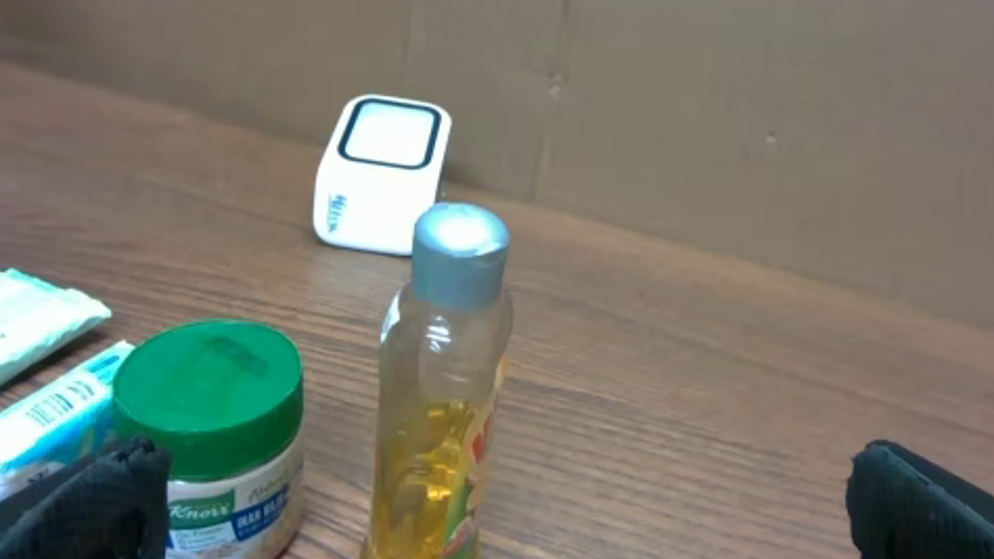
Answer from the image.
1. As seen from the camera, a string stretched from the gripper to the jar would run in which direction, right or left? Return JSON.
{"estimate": "left"}
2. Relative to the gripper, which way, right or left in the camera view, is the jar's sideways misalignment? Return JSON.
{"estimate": "left"}
